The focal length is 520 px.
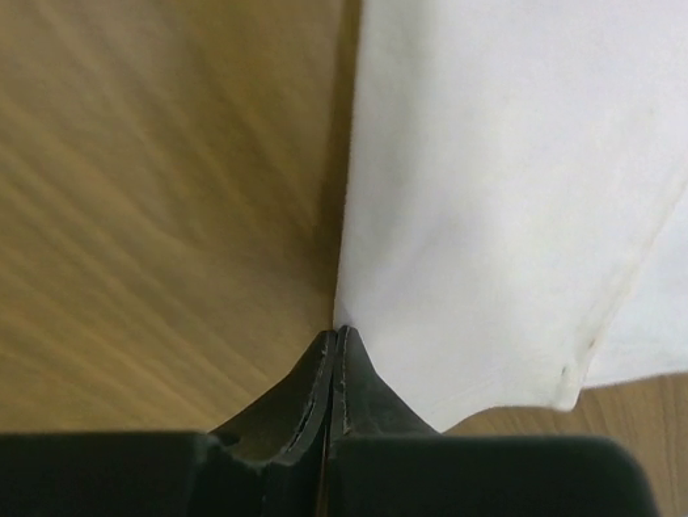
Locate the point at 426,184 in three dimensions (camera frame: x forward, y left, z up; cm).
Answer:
(14.2, -2.3, 2.0)

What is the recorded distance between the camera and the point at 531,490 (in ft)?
0.102

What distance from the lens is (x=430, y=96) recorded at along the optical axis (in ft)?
0.420

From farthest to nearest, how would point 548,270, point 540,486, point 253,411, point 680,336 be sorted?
1. point 680,336
2. point 548,270
3. point 253,411
4. point 540,486

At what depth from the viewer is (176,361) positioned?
0.559 feet

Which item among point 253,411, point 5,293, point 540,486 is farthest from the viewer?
point 5,293

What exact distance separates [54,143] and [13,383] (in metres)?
0.088

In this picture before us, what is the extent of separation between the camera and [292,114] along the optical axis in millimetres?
126

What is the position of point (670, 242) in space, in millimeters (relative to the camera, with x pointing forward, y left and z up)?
(175, -113, 6)

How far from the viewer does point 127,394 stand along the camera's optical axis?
176 millimetres

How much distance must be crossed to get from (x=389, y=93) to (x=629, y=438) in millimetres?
230

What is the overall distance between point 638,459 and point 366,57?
10.62 inches

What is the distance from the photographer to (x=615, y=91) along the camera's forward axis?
0.137 m

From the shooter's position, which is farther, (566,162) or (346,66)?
(566,162)

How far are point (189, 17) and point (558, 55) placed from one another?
0.289 ft

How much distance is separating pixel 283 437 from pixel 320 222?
0.082m

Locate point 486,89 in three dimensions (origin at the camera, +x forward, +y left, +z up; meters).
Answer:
(0.130, -0.036, 0.042)

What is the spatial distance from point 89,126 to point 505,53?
99 millimetres

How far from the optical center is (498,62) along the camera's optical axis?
0.126 meters

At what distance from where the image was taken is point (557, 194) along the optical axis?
0.154 metres

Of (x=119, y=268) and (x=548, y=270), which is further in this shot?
(x=548, y=270)

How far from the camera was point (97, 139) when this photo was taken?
12.2 centimetres

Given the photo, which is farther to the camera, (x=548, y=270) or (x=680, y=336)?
(x=680, y=336)
